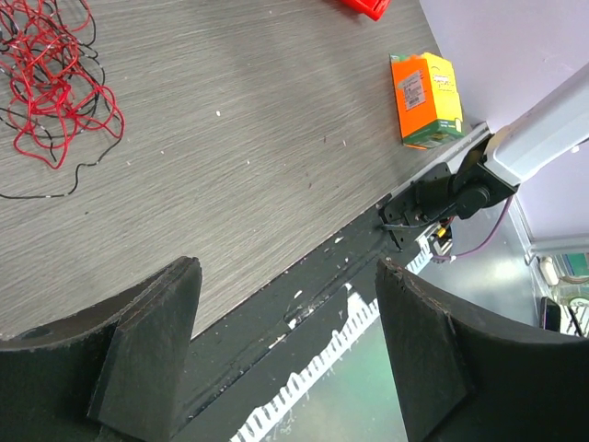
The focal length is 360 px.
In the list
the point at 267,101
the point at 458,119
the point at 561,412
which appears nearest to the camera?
the point at 561,412

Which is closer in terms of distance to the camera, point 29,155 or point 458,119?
point 29,155

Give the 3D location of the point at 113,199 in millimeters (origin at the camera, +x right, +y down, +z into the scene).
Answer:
(-164, -21, 323)

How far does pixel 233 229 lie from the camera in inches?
15.18

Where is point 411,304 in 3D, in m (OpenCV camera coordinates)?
(0.034, 0.024, 0.105)

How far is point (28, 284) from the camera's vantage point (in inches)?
10.95

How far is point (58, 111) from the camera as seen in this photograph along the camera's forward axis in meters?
0.271

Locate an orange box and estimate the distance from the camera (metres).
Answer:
(428,97), 0.534 metres

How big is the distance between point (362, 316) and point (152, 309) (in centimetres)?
40.5

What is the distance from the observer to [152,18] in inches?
14.54

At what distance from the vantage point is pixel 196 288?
0.468ft

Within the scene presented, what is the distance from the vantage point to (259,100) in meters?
0.431

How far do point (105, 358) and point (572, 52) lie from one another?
79.7 centimetres

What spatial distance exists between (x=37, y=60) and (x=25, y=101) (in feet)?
0.114

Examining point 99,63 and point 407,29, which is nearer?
point 99,63

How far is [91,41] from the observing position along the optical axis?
32.8cm

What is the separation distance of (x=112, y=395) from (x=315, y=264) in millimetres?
370

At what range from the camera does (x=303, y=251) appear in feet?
1.423
